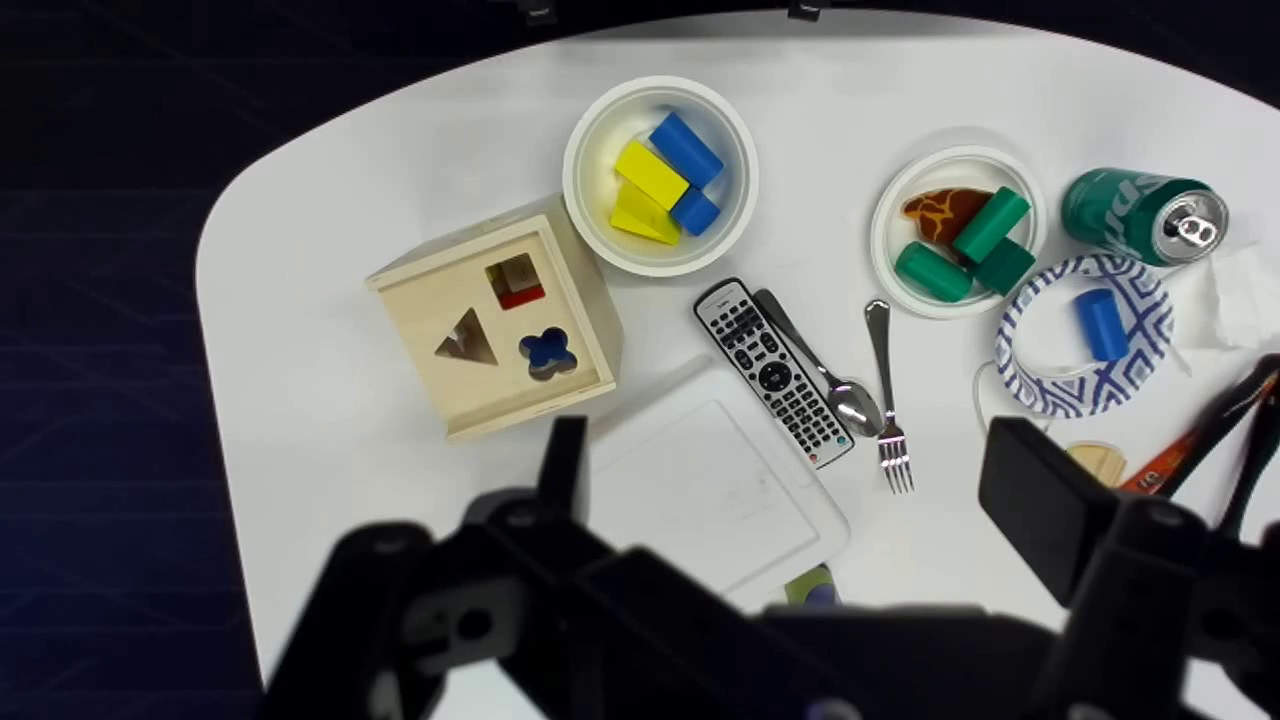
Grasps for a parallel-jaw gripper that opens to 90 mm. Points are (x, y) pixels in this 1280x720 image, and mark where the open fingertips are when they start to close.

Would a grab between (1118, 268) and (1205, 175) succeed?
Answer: Yes

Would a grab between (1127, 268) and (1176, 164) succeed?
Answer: Yes

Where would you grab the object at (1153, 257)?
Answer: [[1135, 273], [1184, 163]]

